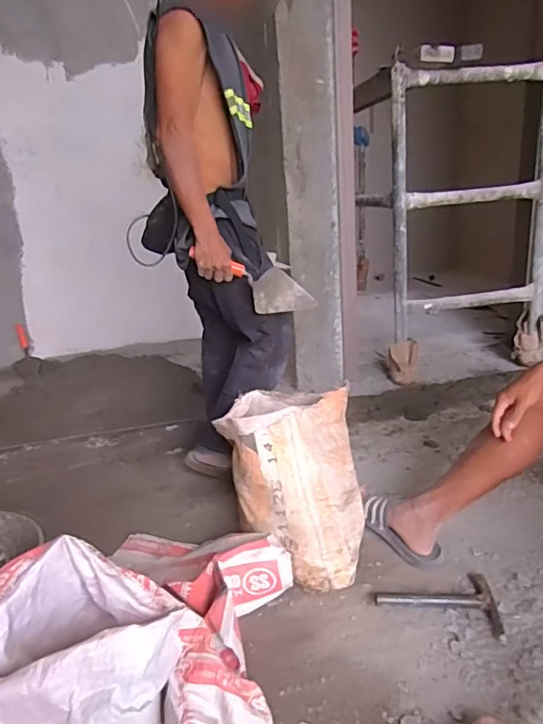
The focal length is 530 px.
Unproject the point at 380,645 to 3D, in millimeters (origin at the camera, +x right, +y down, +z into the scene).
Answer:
(204, 534, 989)

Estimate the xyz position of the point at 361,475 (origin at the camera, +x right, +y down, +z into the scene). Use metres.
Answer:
(0.255, 0.323, 1.497)

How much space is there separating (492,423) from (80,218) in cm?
213.4

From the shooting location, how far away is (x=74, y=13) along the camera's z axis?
7.057ft

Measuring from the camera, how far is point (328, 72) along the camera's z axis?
180.9cm

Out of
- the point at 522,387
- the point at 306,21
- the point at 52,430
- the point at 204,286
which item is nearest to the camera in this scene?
the point at 522,387

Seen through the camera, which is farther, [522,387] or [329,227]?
[329,227]

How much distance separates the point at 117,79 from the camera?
232.6cm

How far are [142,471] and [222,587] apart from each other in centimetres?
81.9

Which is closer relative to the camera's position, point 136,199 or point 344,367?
point 344,367

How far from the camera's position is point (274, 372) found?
1439 millimetres

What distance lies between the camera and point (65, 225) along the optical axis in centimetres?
250.5

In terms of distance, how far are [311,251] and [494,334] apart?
1206 mm

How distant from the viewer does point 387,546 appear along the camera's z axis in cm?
123.4

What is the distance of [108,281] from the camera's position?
2.66 metres

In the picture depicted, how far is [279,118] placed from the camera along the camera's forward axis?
1883mm

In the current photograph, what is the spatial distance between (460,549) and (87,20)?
2411 millimetres

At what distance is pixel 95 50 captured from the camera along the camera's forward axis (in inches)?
88.86

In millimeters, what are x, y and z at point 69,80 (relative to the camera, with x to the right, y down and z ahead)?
(-868, -1206, 2252)

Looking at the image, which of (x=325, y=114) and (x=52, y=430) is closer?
(x=325, y=114)

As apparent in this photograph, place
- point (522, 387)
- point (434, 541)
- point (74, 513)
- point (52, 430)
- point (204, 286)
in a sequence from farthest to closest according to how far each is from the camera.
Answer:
point (52, 430) → point (74, 513) → point (204, 286) → point (434, 541) → point (522, 387)

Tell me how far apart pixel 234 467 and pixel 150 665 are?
0.55 meters

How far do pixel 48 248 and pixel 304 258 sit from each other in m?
1.30
